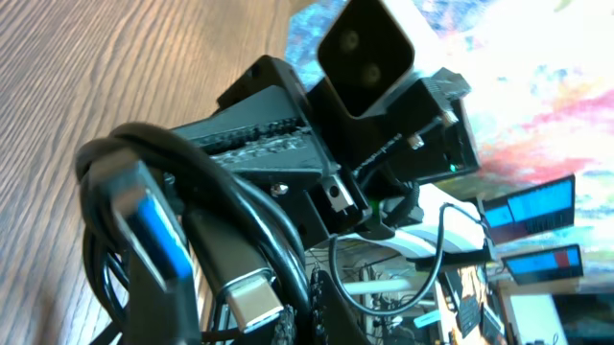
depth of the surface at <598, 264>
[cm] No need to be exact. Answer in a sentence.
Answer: Seen from the camera, the surface at <598, 264> lies at a depth of 256 centimeters.
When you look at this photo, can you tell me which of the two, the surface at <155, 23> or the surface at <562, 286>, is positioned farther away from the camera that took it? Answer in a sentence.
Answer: For the surface at <155, 23> versus the surface at <562, 286>, the deeper object is the surface at <562, 286>.
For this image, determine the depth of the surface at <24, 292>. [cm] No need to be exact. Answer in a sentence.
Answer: The surface at <24, 292> has a depth from the camera of 23 centimeters.
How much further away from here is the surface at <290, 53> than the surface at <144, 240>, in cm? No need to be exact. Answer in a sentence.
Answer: Subtracting the depth of the surface at <144, 240> from that of the surface at <290, 53> gives 80 centimeters.
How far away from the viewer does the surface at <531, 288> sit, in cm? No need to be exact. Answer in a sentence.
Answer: The depth at the surface at <531, 288> is 346 centimeters.
